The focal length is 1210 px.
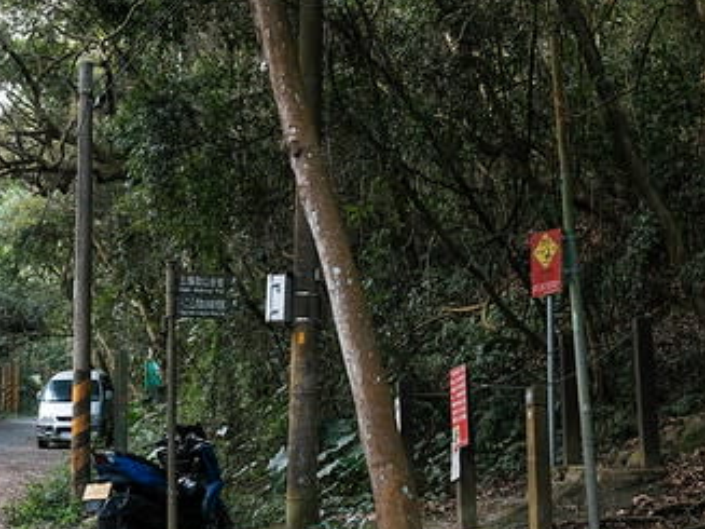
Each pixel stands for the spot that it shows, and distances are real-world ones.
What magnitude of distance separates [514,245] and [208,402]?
24.9ft

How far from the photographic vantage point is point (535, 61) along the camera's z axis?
13742 millimetres

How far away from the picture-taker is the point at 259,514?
1508cm

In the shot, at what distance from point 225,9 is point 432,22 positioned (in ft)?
8.50

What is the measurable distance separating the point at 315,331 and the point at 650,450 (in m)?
3.25

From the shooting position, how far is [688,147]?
1461 cm

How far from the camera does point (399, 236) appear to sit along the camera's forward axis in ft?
52.1

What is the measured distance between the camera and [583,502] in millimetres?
11473

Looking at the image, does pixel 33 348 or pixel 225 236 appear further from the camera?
pixel 33 348

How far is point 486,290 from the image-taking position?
47.0 feet

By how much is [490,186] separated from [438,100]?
4.61 ft

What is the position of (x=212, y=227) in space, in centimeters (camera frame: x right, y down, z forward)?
(-184, -48, 1577)

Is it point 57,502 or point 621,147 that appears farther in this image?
point 57,502

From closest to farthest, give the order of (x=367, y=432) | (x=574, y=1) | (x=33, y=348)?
(x=367, y=432) → (x=574, y=1) → (x=33, y=348)

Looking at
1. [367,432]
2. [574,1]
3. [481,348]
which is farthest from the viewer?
[481,348]

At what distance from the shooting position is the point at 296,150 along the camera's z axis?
33.6 feet

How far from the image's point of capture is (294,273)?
39.0ft

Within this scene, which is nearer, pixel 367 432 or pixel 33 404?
pixel 367 432

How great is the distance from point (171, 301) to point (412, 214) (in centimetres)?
393

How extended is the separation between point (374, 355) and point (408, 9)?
565 cm

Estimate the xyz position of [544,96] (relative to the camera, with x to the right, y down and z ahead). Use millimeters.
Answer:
(2130, -1890, 14145)

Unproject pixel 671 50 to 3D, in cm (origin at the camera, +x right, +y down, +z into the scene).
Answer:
(359, -242, 1448)

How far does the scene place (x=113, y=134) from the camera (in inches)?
643
